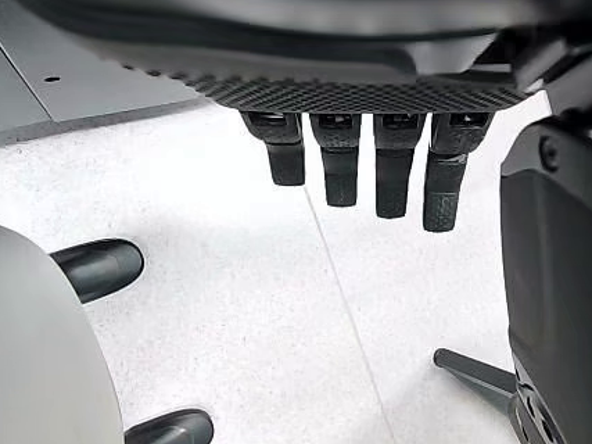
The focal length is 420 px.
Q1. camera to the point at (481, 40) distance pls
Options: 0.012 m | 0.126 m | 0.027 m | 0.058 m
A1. 0.058 m

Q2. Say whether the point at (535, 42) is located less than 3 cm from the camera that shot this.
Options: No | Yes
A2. No

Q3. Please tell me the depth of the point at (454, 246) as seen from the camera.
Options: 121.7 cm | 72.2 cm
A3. 72.2 cm

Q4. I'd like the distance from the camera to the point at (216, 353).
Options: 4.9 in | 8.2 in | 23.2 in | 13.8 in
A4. 23.2 in

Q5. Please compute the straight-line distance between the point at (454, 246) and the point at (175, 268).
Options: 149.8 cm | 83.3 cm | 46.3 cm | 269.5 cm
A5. 46.3 cm

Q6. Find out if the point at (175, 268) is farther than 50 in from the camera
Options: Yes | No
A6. No

